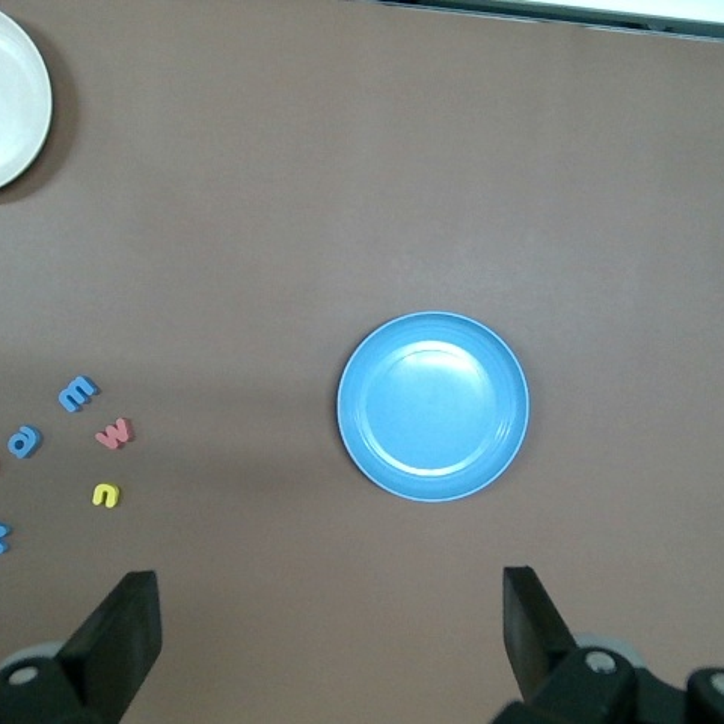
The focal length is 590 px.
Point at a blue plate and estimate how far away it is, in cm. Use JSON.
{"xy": [433, 391], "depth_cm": 62.1}
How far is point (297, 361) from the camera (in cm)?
62.6
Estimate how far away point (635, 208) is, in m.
0.616
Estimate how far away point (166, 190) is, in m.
0.618
